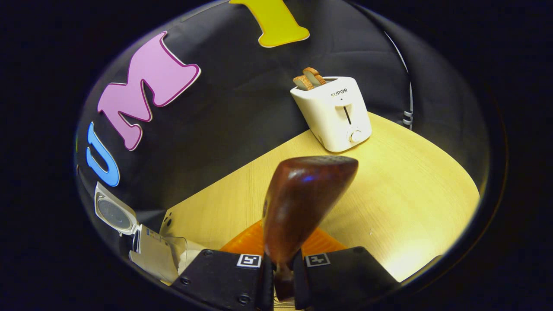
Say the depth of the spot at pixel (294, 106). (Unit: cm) 38.1 cm
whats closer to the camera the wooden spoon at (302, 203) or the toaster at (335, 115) the wooden spoon
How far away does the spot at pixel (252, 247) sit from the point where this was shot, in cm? 7.9 cm
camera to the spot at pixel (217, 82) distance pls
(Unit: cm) 26.0 cm
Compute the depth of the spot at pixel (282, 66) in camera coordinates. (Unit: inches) 11.0 in
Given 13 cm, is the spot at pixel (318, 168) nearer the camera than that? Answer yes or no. yes
